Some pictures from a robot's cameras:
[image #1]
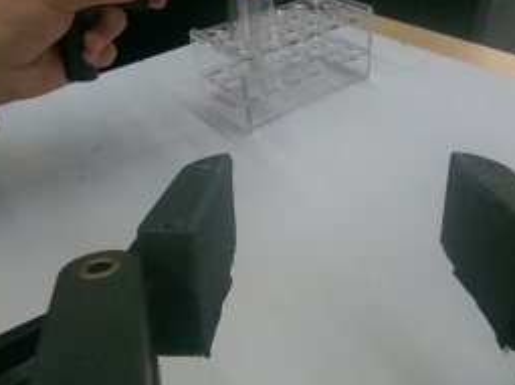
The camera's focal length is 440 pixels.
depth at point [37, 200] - 0.354 meters
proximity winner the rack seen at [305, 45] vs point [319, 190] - Point [319, 190]
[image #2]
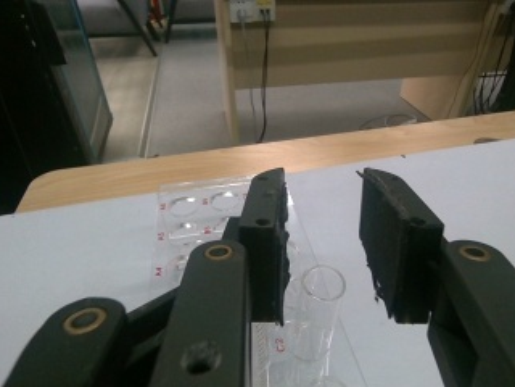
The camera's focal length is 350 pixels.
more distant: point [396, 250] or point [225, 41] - Point [225, 41]
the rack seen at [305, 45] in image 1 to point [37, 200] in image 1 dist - 0.251 meters
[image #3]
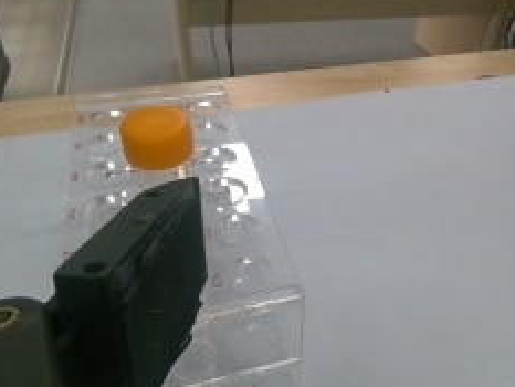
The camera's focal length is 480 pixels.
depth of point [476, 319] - 0.232 meters
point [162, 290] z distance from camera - 0.078 meters
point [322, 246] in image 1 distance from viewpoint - 0.281 meters
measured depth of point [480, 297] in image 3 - 0.243 meters
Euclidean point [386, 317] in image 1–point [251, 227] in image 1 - 0.111 meters
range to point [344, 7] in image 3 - 1.550 meters
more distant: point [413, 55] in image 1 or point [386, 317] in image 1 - Point [413, 55] in image 1
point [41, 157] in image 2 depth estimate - 1.193 meters
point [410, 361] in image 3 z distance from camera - 0.216 meters
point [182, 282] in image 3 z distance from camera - 0.085 meters
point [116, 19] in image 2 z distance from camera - 2.897 meters
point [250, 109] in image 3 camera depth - 0.406 meters
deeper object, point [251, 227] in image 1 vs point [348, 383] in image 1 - Point [251, 227] in image 1
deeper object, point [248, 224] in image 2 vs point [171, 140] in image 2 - Point [171, 140] in image 2
